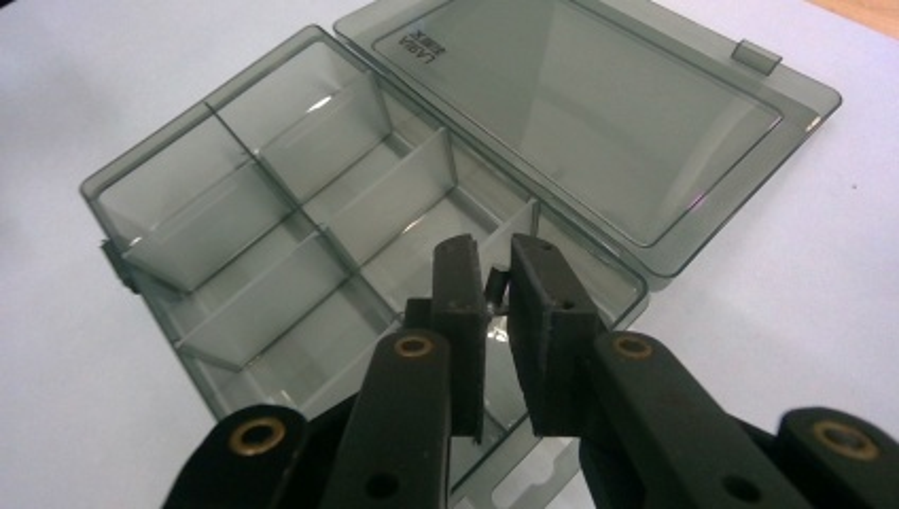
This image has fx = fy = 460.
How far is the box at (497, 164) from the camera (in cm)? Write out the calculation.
Physical size ≈ 31.0 cm
Opposite edges: (122, 274), (800, 76)
Apparent size = sqrt((800 - 122)^2 + (274 - 76)^2) = 706 px
Distance from the camera = focal length * physical size / apparent size = 460 * 31.0 / 706 = 20.2 cm
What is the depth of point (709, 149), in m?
0.21
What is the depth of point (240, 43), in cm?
28.3
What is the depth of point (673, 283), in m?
0.19
